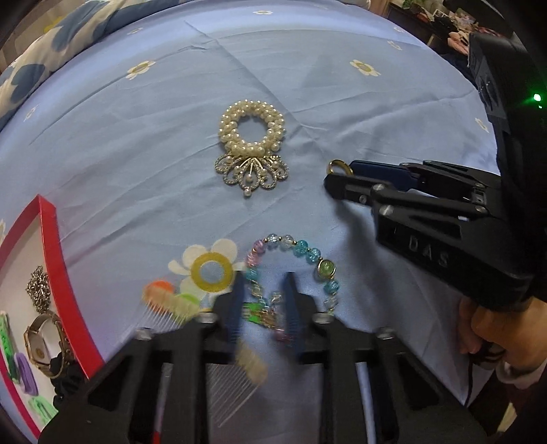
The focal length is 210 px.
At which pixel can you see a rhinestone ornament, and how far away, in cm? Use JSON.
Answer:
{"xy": [252, 143], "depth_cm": 14.7}

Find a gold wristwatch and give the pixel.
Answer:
(42, 336)

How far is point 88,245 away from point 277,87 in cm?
22.7

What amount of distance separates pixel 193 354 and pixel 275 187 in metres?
0.115

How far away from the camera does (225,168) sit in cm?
14.5

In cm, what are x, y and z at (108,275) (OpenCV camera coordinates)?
(-10.9, 3.6, 11.6)

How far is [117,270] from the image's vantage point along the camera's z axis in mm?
118

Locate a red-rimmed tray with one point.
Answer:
(56,260)

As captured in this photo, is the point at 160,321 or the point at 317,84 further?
the point at 317,84

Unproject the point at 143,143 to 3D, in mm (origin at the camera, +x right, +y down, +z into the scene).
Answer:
(-106, -71, 153)

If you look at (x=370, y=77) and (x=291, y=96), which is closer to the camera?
(x=291, y=96)

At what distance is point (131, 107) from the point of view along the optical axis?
0.170 metres

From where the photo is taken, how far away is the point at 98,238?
0.410ft

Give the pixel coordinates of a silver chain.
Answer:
(38, 287)

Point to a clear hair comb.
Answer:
(171, 302)

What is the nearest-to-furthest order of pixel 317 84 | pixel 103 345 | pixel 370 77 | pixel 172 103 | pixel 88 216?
1. pixel 103 345
2. pixel 88 216
3. pixel 172 103
4. pixel 317 84
5. pixel 370 77

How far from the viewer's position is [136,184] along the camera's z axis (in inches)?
5.55

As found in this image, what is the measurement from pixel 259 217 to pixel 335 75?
21.5 cm

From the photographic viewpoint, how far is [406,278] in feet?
0.398

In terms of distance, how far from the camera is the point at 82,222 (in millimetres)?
128

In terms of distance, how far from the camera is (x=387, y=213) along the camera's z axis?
0.083 m

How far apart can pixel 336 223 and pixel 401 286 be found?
66 mm
